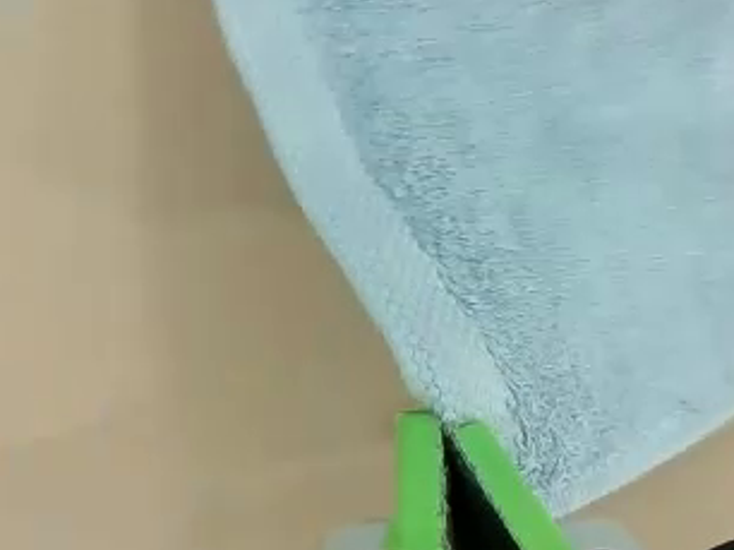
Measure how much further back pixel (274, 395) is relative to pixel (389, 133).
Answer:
Roughly 34 millimetres.
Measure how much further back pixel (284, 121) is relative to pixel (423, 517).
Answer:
Roughly 71 millimetres.
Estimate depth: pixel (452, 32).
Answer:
It's about 203 millimetres away.
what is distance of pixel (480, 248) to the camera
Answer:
Maybe 212 millimetres.
